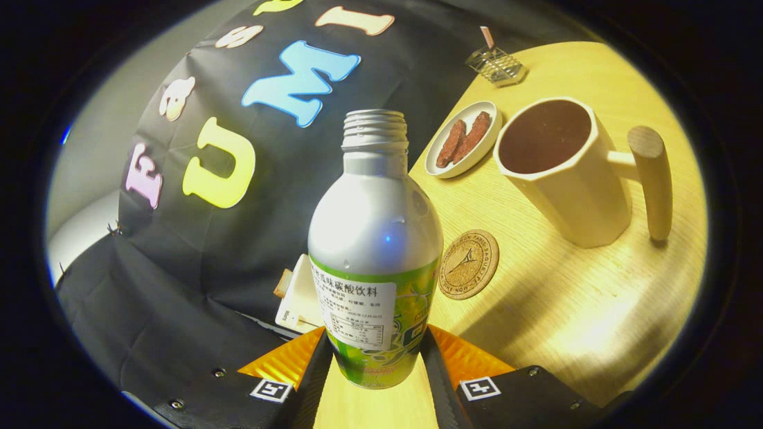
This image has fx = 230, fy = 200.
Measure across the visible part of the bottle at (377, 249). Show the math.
Actual size: about 5.3 cm
Edges: (308, 234), (438, 262)
Size in the image = sqrt((438 - 308)^2 + (262 - 234)^2) = 133 px
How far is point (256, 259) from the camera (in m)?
0.696
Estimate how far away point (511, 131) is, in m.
0.129
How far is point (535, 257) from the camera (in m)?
0.183
